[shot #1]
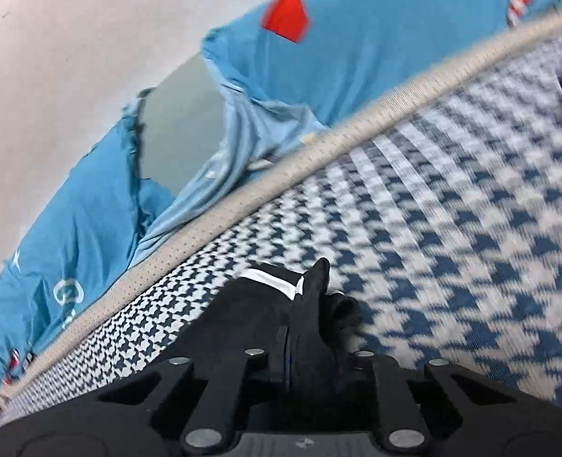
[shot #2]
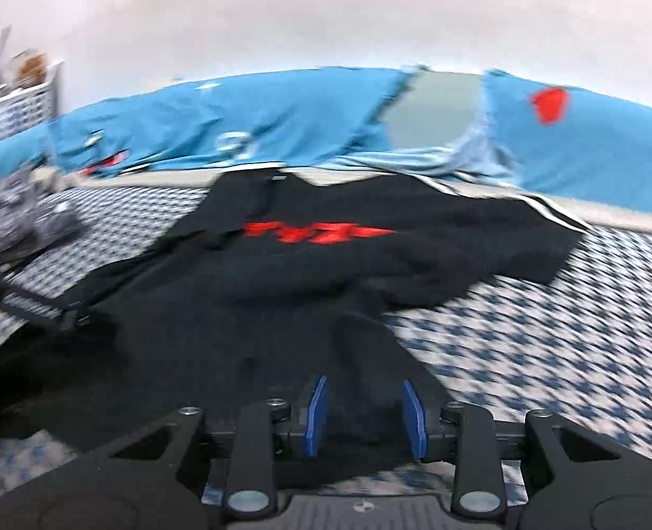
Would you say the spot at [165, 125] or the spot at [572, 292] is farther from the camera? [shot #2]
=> the spot at [165, 125]
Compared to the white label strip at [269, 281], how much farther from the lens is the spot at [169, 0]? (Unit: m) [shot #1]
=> roughly 0.163 metres
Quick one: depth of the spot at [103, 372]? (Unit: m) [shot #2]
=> roughly 0.263 metres
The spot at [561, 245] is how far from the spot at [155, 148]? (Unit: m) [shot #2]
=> roughly 0.686 metres
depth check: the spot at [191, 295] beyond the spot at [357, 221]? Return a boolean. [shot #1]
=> true
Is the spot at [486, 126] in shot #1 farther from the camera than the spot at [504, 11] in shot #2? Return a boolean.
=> false
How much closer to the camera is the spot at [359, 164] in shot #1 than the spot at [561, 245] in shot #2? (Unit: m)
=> 0.060 metres
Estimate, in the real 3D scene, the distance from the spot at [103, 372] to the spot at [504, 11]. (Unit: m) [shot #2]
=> roughly 0.677 metres
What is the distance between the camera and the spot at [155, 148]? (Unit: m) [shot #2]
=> roughly 0.684 metres
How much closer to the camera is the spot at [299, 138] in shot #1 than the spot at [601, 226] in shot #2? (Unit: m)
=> 0.069 metres
